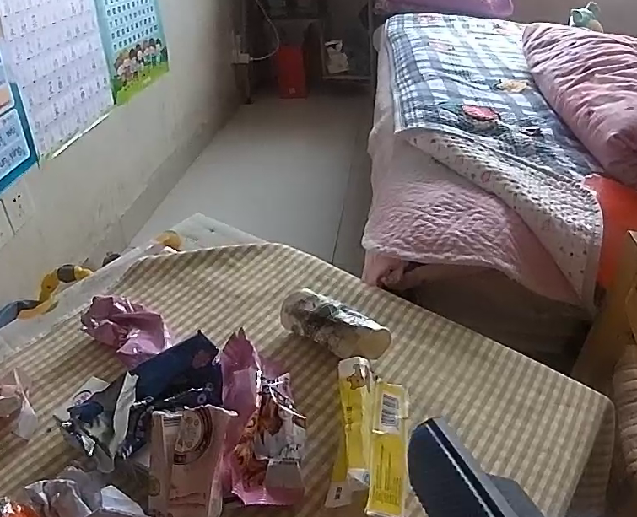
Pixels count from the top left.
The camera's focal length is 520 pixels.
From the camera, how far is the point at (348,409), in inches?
13.8 in
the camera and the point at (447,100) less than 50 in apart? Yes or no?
yes
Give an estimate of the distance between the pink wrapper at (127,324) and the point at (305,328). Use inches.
6.6 in
